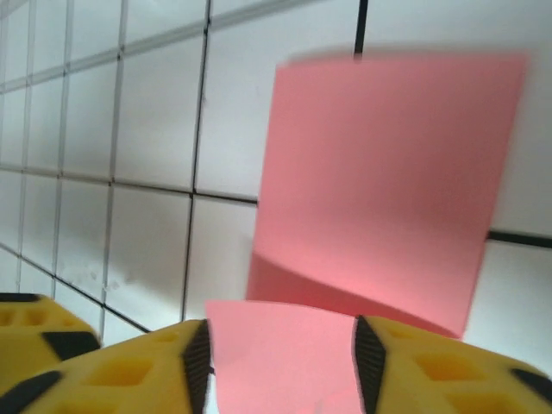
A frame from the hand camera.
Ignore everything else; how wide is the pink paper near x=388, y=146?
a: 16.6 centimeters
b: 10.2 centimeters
b
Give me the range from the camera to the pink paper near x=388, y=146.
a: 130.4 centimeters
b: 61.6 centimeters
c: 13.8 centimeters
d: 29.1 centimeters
c
